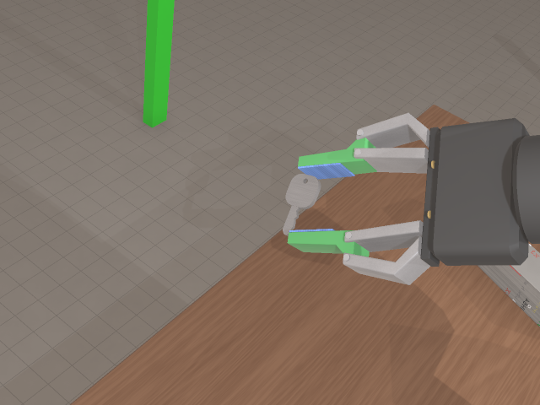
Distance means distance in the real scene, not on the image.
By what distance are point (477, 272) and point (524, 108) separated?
5.343 ft

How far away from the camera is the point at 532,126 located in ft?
7.177

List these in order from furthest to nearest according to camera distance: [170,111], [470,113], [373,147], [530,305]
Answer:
[470,113] → [170,111] → [530,305] → [373,147]

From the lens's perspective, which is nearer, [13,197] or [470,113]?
[13,197]

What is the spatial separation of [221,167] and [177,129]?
0.619 ft

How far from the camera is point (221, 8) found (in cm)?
244.3

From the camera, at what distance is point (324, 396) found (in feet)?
2.099

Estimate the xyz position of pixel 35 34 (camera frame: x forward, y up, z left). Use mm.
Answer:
(2133, 518, 724)

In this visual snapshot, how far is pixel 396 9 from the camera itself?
2650 mm

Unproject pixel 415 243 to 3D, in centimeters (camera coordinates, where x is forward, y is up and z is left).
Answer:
(43.3, -2.6, -9.1)

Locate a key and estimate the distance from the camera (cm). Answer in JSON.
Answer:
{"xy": [300, 197], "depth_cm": 50.7}

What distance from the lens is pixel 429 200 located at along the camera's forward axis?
44.3 cm

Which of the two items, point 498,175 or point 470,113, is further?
point 470,113

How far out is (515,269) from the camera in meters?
0.751

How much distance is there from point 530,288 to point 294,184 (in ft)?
1.183

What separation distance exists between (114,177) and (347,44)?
1.058 metres

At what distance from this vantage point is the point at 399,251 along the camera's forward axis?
79.6 centimetres

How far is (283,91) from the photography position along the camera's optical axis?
2112 mm
